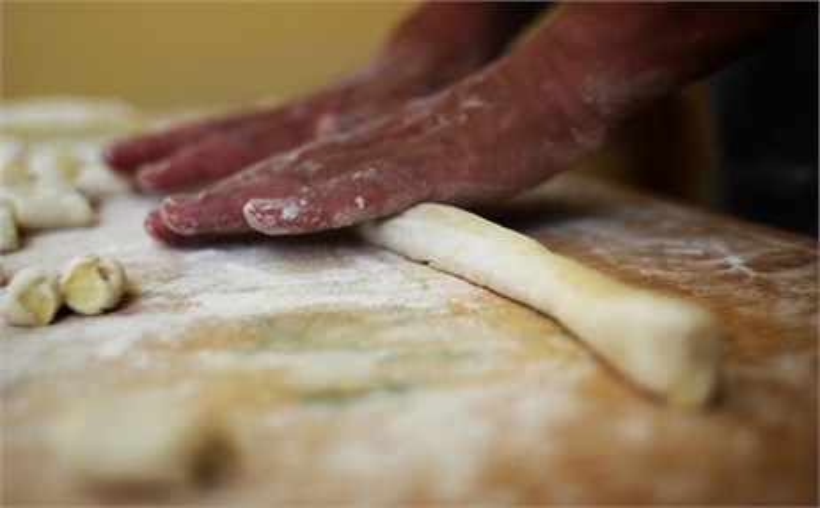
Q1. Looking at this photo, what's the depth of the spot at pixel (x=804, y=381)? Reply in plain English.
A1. Around 32.7 cm.

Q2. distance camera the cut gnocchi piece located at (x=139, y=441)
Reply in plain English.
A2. Approximately 29.0 cm.

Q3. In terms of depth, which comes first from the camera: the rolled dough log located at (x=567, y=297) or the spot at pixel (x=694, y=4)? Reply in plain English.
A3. Should be the rolled dough log located at (x=567, y=297).

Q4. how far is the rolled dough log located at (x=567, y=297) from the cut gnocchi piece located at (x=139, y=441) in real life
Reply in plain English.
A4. About 12.5 cm apart.

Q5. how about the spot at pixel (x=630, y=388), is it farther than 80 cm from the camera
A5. No.

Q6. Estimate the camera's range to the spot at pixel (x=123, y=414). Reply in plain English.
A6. About 29.5 cm.

